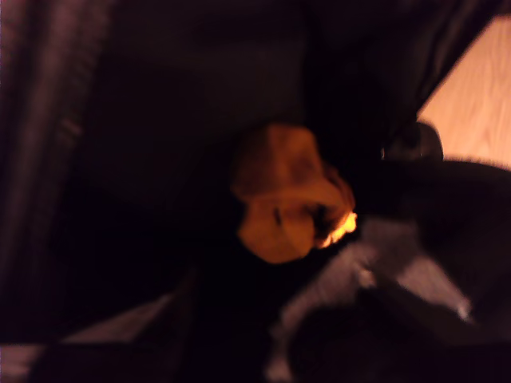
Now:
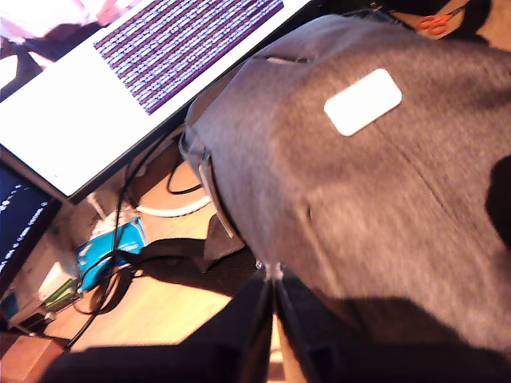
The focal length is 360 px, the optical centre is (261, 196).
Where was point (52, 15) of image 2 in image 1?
out of view
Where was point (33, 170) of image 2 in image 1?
out of view
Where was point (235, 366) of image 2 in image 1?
on the gripper
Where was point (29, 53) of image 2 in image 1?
out of view
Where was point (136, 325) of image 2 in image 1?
out of view
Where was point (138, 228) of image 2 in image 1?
out of view
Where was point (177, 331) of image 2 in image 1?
out of view
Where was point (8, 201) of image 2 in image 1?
out of view
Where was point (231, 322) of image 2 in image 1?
on the gripper
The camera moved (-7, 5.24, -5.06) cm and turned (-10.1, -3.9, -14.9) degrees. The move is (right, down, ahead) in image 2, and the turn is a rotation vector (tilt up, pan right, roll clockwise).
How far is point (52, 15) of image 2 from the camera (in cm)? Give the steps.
Match in image 1: out of view, so can't triangulate
Estimated depth ≈ 40.3 cm
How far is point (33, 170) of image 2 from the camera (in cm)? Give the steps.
Match in image 1: out of view, so can't triangulate
Estimated depth ≈ 46.6 cm
